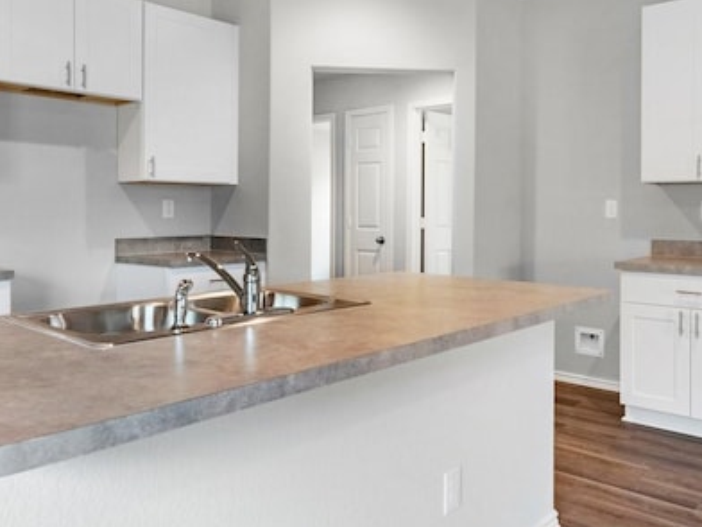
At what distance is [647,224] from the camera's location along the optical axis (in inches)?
154

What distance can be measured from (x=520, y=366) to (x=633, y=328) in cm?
158

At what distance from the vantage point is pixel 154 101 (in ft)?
12.6

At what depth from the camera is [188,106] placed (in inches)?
158

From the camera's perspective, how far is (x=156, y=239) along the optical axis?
4.27 meters

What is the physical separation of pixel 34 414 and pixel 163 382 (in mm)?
205

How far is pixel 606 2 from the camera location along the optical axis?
3.99 m

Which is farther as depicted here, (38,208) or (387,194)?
(387,194)

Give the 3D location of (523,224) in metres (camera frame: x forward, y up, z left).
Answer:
(4.53, 0.27, -1.21)

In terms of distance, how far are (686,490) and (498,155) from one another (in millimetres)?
2287

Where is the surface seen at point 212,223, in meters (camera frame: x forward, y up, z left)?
(4.52, 0.28, 0.91)

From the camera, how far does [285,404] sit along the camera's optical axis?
1494 mm

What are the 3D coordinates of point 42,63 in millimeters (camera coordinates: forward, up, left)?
(3381, 1002, 1528)

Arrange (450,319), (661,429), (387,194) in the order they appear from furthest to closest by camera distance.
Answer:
(387,194) > (661,429) > (450,319)

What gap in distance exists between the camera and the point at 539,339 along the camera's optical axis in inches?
91.7

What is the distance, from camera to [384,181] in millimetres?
5792

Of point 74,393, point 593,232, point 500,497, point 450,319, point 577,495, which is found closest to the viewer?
point 74,393

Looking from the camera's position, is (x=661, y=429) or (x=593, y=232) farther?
(x=593, y=232)

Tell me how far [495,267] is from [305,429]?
9.77 ft

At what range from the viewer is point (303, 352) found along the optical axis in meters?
1.34

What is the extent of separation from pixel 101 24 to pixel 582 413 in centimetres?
341

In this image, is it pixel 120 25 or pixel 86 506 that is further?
pixel 120 25

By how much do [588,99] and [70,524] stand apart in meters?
3.88
